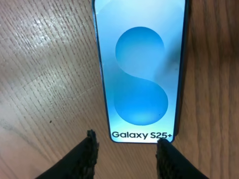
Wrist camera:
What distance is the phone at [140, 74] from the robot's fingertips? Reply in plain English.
From the fingertips, the distance to the phone at [140, 74] comes to 3.0 inches.

